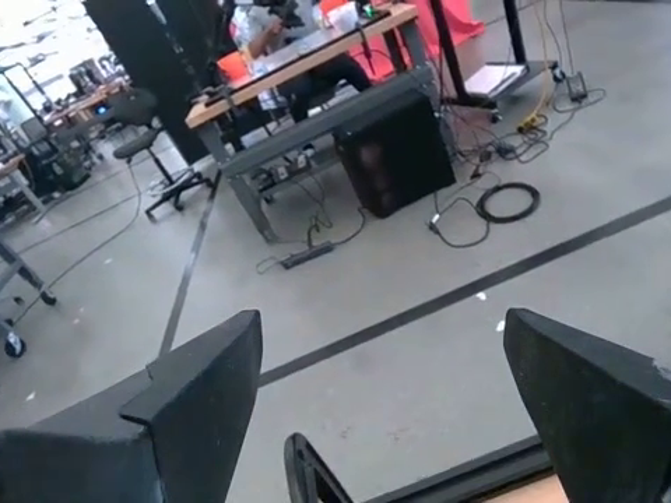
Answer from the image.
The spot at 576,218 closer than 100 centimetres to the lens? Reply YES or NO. NO.
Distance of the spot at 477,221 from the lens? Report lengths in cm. About 199.4 centimetres.
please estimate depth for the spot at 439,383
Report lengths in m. About 1.410 metres.
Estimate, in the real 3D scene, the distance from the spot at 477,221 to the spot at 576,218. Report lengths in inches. About 15.8 inches.
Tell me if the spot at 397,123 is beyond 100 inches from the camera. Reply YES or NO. NO.
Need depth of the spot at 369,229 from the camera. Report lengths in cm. About 232.6 centimetres.
